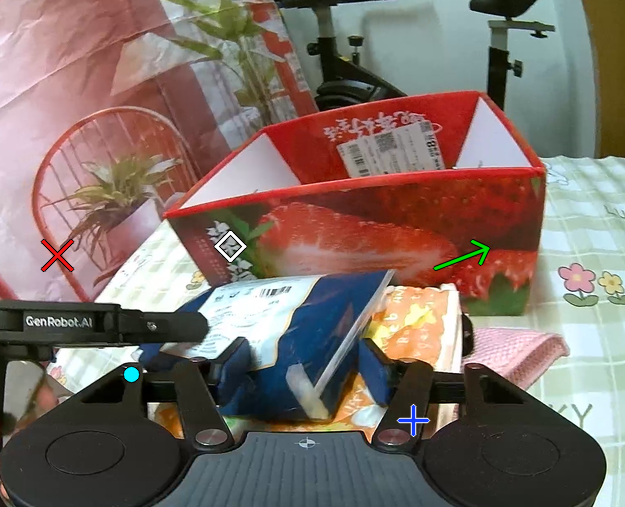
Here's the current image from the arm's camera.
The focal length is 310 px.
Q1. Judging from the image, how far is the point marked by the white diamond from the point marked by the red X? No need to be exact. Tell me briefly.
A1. 51 centimeters

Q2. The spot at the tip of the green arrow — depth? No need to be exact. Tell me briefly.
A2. I'd estimate 18 centimeters.

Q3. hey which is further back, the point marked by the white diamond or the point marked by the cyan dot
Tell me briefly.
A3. The point marked by the white diamond, I'd say.

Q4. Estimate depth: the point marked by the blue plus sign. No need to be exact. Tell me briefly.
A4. 6 centimeters, roughly.

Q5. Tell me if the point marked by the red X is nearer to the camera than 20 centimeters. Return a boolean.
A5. false

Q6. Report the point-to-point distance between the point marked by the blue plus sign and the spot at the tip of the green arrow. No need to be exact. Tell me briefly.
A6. I get 16 centimeters.

